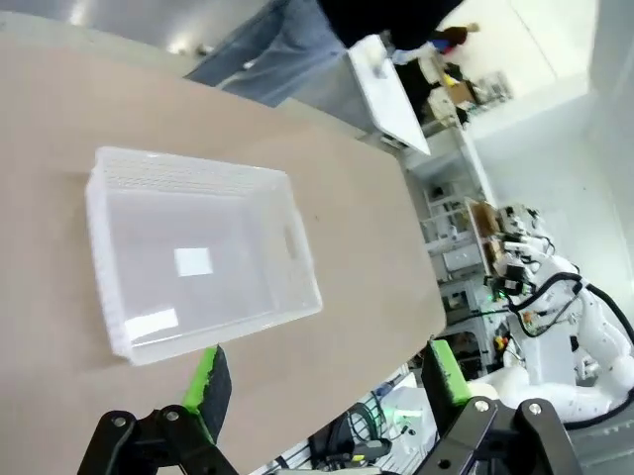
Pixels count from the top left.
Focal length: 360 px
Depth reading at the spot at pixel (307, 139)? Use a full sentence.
Judging by eye, the spot at pixel (307, 139) is 74 centimeters from the camera.
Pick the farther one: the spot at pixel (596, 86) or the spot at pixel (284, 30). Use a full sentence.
Between the spot at pixel (596, 86) and the spot at pixel (284, 30), the object deeper in the scene is the spot at pixel (596, 86).
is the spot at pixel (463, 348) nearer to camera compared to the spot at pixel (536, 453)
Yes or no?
No
